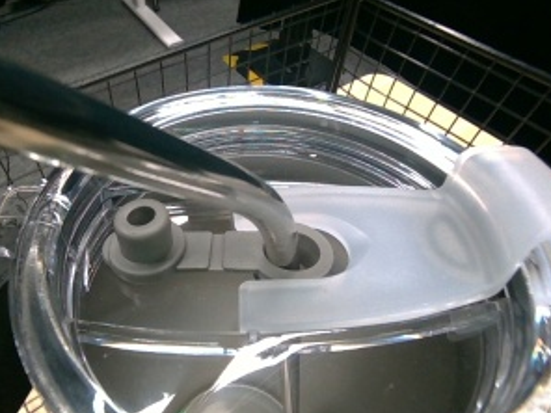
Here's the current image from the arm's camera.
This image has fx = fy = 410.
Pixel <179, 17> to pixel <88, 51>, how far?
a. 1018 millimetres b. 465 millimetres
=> b
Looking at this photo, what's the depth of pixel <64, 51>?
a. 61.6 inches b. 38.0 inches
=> a
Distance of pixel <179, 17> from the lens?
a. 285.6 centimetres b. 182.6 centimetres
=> b
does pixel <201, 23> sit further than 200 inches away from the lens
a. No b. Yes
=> a
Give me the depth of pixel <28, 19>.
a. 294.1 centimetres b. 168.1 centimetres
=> b
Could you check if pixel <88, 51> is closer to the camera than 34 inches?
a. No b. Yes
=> a
